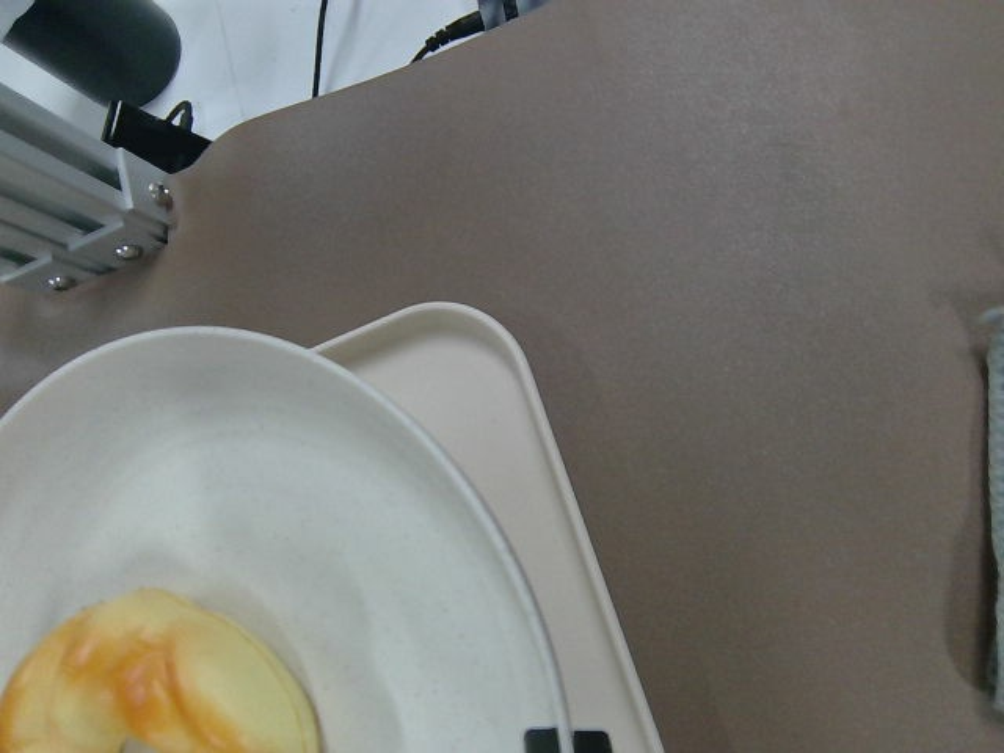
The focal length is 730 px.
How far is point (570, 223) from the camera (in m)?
0.251
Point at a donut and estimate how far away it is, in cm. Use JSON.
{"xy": [154, 670], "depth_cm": 17.0}
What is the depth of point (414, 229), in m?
0.267
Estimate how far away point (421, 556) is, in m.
0.173
